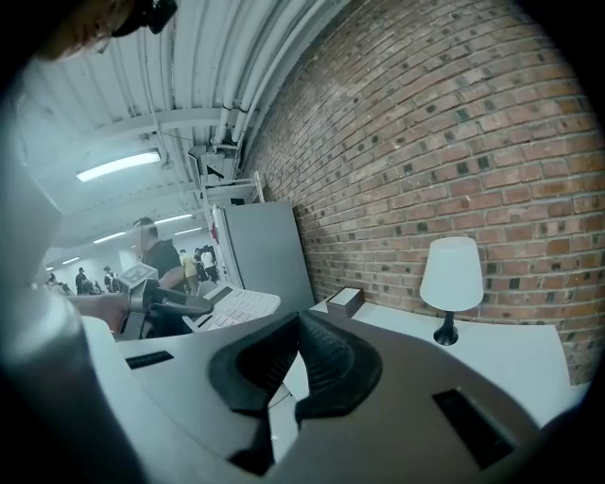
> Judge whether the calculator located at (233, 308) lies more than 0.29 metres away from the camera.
no
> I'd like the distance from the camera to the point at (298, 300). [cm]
104.3 centimetres
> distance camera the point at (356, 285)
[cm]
80.5 centimetres
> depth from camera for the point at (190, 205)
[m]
3.000 metres
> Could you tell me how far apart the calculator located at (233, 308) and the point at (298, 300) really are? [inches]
35.3 inches
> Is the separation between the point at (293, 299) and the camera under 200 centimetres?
yes
